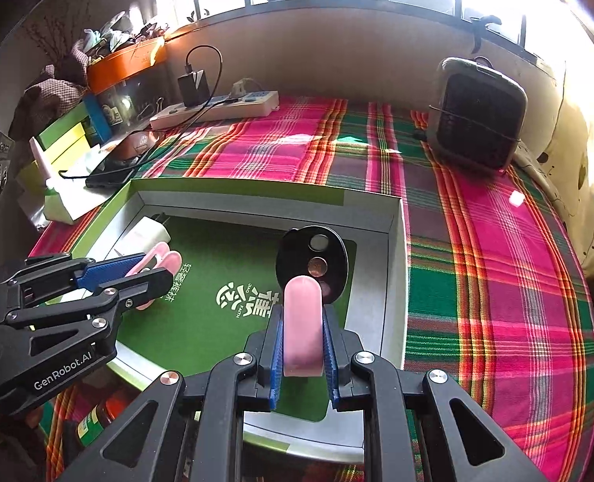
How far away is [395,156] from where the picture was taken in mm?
240

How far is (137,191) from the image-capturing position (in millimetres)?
199

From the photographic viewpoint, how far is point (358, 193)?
0.148 meters

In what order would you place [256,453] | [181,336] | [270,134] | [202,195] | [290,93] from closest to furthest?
[256,453] < [181,336] < [202,195] < [270,134] < [290,93]

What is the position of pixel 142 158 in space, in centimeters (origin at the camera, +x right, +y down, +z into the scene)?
(-22.2, -12.1, 28.0)

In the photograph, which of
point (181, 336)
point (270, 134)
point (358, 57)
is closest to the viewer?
point (181, 336)

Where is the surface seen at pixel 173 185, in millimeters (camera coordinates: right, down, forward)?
(-106, -48, 183)

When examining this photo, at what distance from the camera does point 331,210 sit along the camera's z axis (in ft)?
0.530

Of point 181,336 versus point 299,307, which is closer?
point 299,307

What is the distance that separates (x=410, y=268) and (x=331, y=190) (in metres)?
0.075

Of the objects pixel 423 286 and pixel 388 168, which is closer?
pixel 423 286

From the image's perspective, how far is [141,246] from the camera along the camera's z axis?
152mm

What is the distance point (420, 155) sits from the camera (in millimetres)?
249

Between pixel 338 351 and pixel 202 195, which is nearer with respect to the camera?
pixel 338 351

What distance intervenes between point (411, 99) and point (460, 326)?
1.377ft

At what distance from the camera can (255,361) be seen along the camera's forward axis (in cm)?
7.3

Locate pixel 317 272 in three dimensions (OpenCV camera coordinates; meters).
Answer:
(0.011, 0.017, 0.129)

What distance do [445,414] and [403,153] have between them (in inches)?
10.60

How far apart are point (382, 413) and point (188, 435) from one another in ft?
0.192

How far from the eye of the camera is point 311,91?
425 mm

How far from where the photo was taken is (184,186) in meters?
0.181

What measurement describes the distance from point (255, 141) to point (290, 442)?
29.8 cm

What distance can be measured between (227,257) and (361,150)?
0.185 metres
